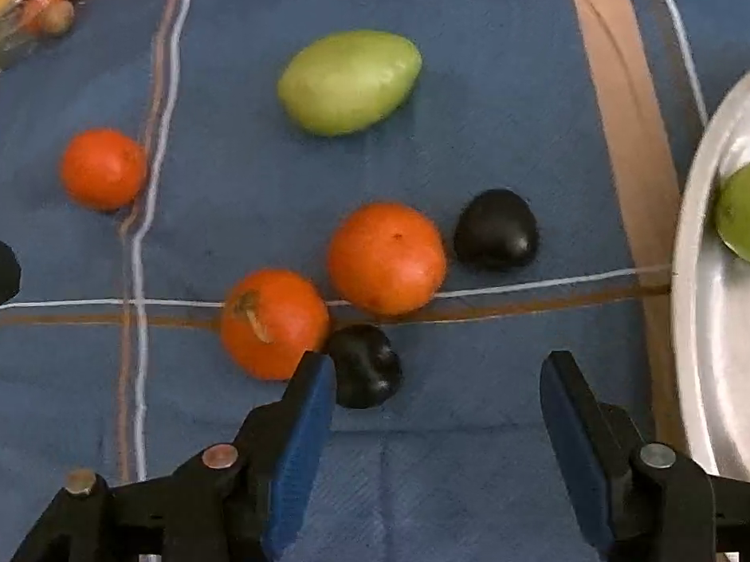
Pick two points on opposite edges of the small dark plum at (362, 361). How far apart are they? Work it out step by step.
Actual size: about 2.7 cm
Edge pixels: (353, 323), (374, 406)
Size in the image = sqrt((374 - 353)^2 + (406 - 323)^2) = 86 px
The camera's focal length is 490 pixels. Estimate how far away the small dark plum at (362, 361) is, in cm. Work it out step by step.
Distance = focal length * actual size / size in the image = 490 * 2.7 / 86 = 15.4 cm
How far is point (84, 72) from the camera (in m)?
0.222
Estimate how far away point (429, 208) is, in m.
0.174
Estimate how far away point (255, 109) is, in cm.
19.6
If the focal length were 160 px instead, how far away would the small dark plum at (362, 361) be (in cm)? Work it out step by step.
Distance = focal length * actual size / size in the image = 160 * 2.7 / 86 = 5.0 cm
